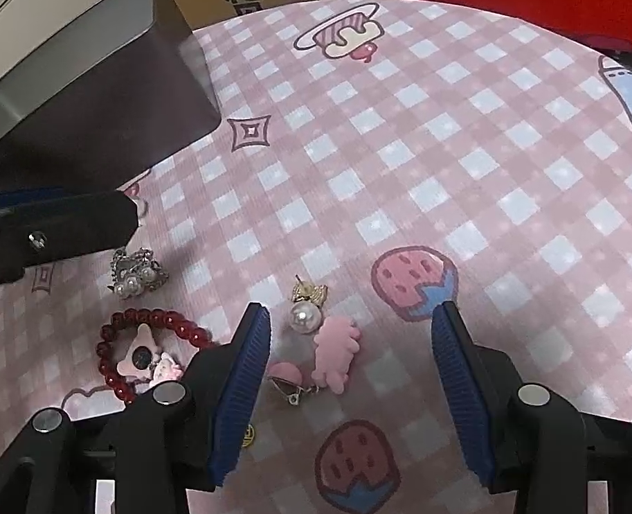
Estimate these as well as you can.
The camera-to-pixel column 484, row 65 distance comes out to 176 mm.
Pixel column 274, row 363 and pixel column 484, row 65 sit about 160 mm from each other.
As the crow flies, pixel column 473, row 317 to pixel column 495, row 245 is 28 mm.
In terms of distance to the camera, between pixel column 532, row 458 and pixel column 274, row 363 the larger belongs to pixel column 274, row 363.
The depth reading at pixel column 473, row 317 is 134 mm.
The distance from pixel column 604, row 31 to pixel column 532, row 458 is 1220 mm.
